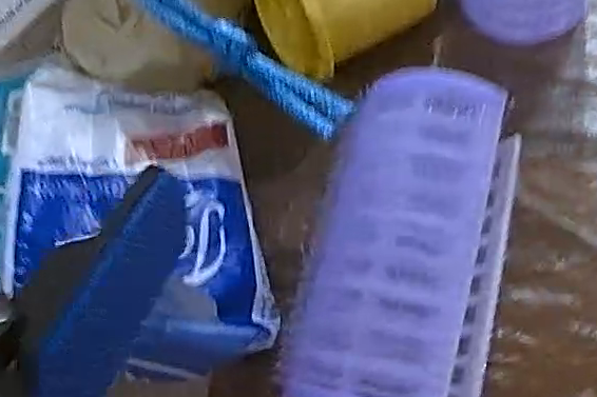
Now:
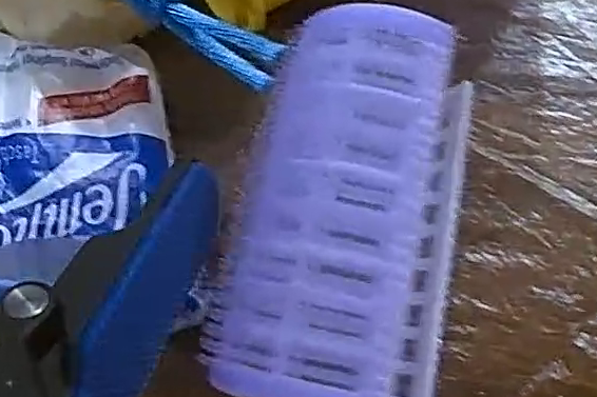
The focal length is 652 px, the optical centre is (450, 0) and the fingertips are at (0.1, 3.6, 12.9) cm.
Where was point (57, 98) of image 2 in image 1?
[141, 141]
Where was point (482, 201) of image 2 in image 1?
[526, 244]
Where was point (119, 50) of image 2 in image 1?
[197, 96]
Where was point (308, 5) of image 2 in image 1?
[375, 65]
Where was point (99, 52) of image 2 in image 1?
[180, 98]
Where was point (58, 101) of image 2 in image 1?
[142, 144]
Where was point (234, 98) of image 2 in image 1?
[302, 145]
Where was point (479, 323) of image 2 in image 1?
[519, 353]
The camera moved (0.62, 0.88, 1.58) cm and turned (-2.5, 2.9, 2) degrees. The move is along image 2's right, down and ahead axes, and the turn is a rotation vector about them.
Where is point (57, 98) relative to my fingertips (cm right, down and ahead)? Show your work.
Same point in image 1: (141, 141)
Lens distortion: too large to triangulate
Depth by eye: about 12.5 cm
Right of the camera: about -8.8 cm
Down from the camera: about 2.2 cm
From the fingertips = (right, down, depth) - fingertips = (-8.8, 2.2, 12.5) - (0.1, 3.6, 12.9) = (-8.9, -1.4, -0.4) cm
Between the fingers? no
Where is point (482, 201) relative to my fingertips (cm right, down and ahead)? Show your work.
Same point in image 1: (526, 244)
Lens distortion: too large to triangulate
Depth by eye: about 14.4 cm
Right of the camera: about 0.7 cm
Down from the camera: about 4.6 cm
From the fingertips = (right, down, depth) - fingertips = (0.7, 4.6, 14.4) - (0.1, 3.6, 12.9) = (0.6, 1.0, 1.5) cm
Between the fingers? maybe
